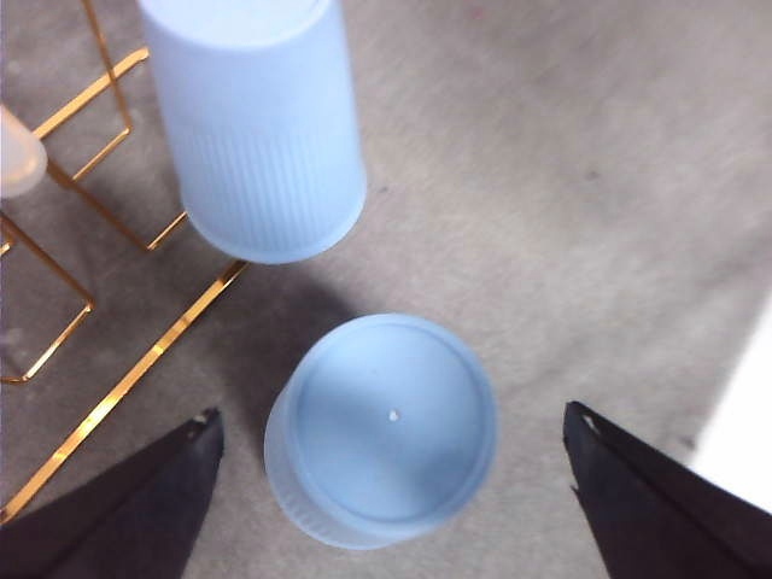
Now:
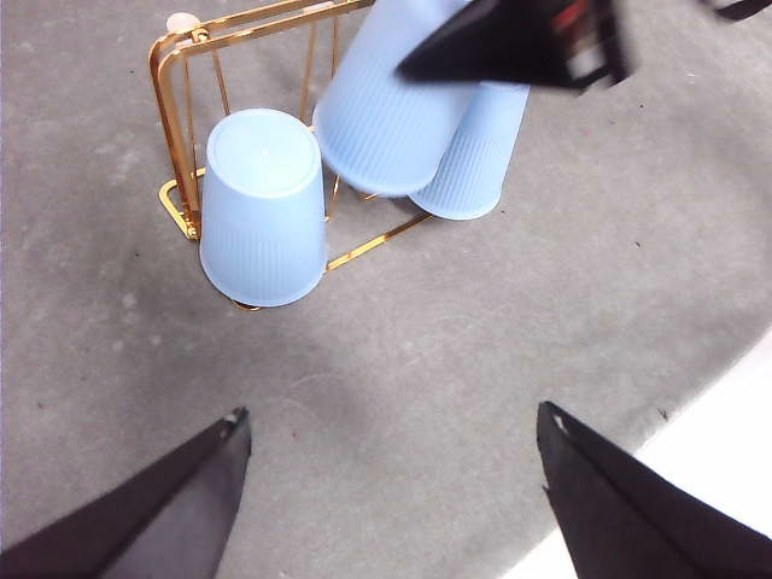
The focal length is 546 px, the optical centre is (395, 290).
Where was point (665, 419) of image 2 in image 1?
[691, 448]
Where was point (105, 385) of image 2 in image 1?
out of view
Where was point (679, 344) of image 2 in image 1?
[686, 318]
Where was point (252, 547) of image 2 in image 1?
out of view
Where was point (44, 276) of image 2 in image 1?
out of view
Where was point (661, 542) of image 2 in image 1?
on the gripper
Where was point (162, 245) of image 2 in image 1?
out of view
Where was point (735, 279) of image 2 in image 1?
[736, 184]
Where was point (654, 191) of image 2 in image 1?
[597, 79]
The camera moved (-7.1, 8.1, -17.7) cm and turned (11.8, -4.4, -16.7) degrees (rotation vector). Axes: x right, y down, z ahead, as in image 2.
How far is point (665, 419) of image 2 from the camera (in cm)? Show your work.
In image 1: (691, 448)
Lens distortion: small
Corrected for the turn = (691, 448) rotated by (-11.8, 4.4, 16.7) degrees = (697, 690)
Shift in y = 690 - 419 = 271 px
Pixels from centre = 690 - 290 = 400 px
Depth = (focal length * move down - pixels from centre * move ahead) / shift = (546 * 8.1 - 400 * (-17.7)) / 271 = (4422.6 - (-7080)) / 271 = 11502.6 / 271 = 42.4 cm
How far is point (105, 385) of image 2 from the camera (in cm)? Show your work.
In image 1: out of view, so can't triangulate
Estimated depth: about 35.5 cm
